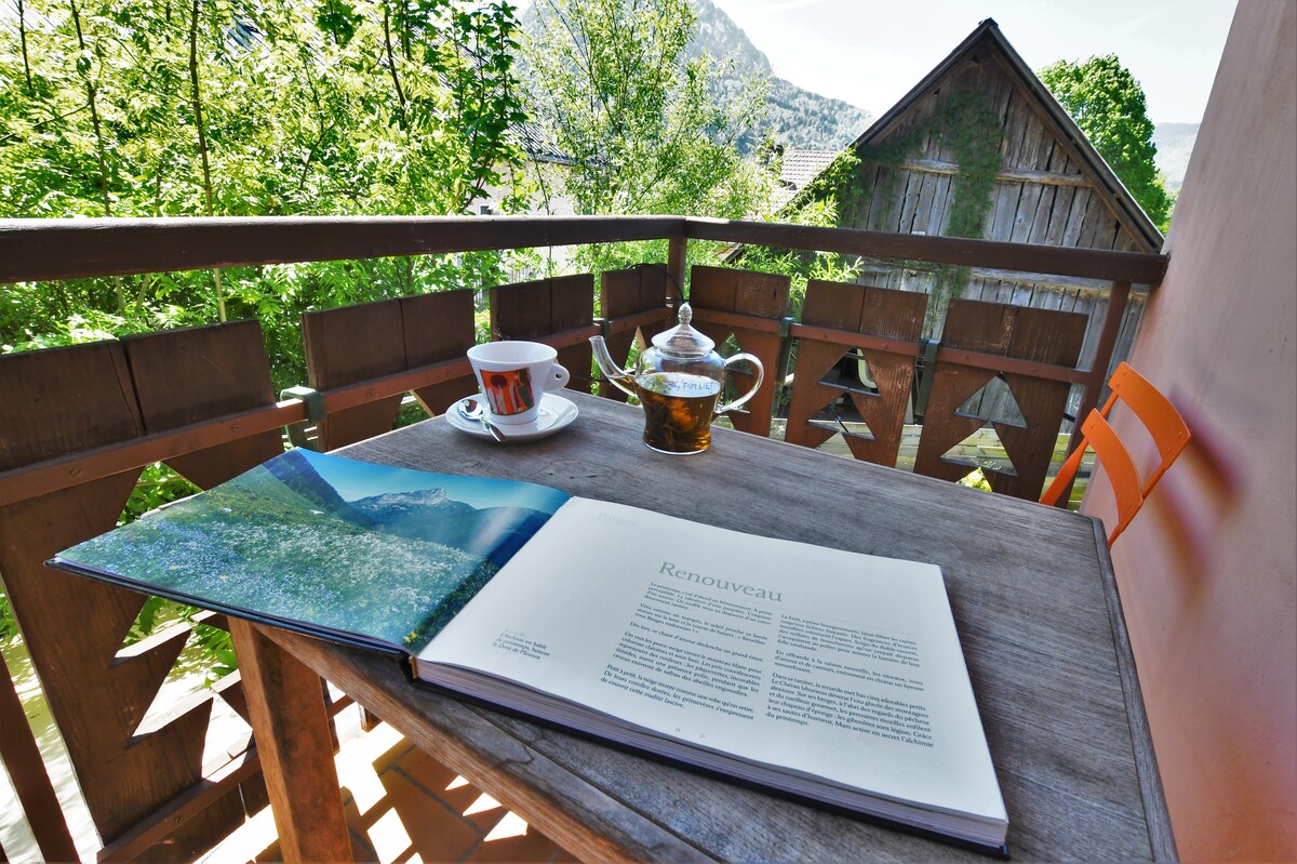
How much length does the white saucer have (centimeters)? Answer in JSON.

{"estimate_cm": 14.0}

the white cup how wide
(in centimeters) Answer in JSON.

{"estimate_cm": 9.8}

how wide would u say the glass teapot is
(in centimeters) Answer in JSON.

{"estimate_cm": 15.7}

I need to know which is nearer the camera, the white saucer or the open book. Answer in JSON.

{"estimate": "open book"}

